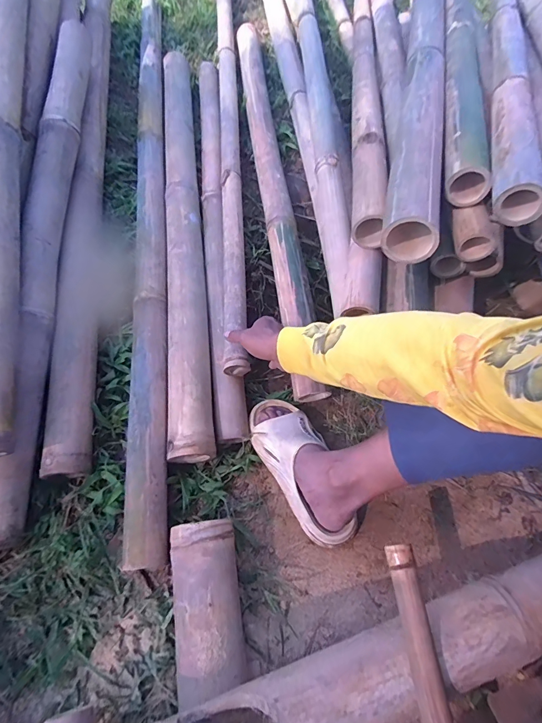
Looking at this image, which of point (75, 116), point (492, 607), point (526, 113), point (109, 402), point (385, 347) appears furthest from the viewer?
point (75, 116)

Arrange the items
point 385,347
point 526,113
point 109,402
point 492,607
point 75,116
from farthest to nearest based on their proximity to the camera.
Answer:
point 75,116
point 109,402
point 526,113
point 492,607
point 385,347

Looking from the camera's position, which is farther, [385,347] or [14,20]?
[14,20]

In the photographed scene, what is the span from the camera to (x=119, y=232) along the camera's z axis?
0.836 meters

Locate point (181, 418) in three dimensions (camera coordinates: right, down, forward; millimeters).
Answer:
(-148, 95, 612)

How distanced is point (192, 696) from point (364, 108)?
0.962 metres

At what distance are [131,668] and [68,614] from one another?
0.392 ft

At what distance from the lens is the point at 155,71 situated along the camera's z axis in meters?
1.028

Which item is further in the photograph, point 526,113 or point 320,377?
point 526,113

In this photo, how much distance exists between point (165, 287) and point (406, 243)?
0.464 meters

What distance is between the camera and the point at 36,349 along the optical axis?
0.637 meters

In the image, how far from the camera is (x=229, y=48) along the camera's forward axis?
104.4cm

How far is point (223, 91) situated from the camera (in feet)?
3.215

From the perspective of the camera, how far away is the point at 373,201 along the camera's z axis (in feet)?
1.738

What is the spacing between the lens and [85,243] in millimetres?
763

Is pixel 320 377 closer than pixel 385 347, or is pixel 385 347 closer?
pixel 385 347

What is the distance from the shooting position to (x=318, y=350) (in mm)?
446

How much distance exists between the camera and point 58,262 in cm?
70.2

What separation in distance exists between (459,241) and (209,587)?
1.957 feet

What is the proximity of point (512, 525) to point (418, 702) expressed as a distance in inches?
13.34

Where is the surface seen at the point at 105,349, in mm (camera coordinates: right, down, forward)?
(-331, -25, 742)

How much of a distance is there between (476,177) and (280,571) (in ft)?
2.143

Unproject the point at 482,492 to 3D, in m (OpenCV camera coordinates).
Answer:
(0.365, 0.226, 0.640)
